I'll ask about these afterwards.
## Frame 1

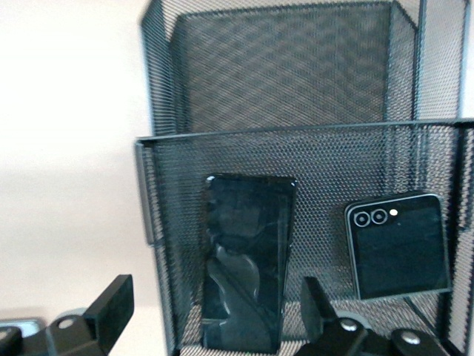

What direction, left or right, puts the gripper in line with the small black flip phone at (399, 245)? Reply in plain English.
The lateral correction needed for the small black flip phone at (399, 245) is to the right.
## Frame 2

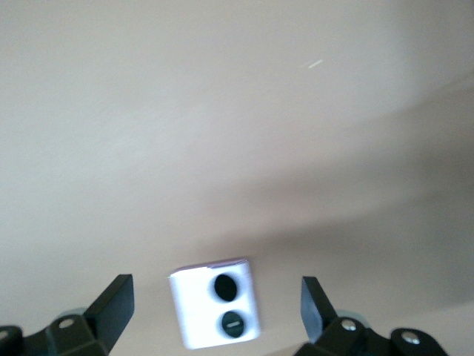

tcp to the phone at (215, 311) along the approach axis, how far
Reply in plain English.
The remaining forward travel before the fingers are even with the phone at (215, 311) is 122 millimetres.
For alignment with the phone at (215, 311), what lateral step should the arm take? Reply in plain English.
The lateral offset of the phone at (215, 311) from the gripper fingertips is 13 millimetres left.
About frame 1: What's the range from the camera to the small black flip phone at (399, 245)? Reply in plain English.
Along the camera's viewing axis, the small black flip phone at (399, 245) is 223 millimetres out.
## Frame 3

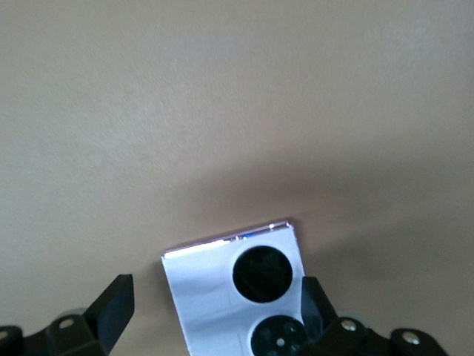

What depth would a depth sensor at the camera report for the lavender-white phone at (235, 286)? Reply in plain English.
The depth of the lavender-white phone at (235, 286) is 159 millimetres.
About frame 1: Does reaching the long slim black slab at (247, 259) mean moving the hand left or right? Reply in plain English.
Relative to the end effector, the long slim black slab at (247, 259) falls on the right.
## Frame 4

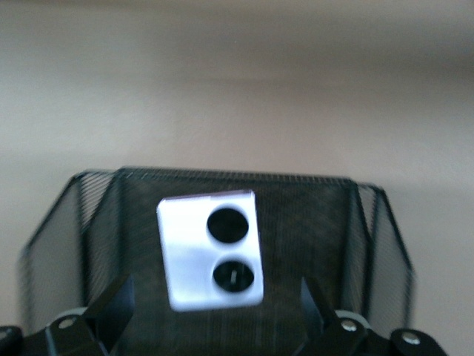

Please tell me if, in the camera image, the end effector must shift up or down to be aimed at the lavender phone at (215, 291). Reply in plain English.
To aim directly at the lavender phone at (215, 291), the end effector must shift, in its own camera frame, down.
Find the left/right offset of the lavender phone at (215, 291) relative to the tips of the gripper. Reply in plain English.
The sideways correction needed to align the end effector with the lavender phone at (215, 291) is 6 millimetres left.
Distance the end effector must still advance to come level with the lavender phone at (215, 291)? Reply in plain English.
The forward distance from the fingertips along the gripper's axis to the lavender phone at (215, 291) is 49 millimetres.
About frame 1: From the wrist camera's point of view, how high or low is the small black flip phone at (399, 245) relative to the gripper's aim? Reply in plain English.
Aligning the fingers with the small black flip phone at (399, 245), as seen in the wrist camera, takes a vertical move of 1 millimetre up.
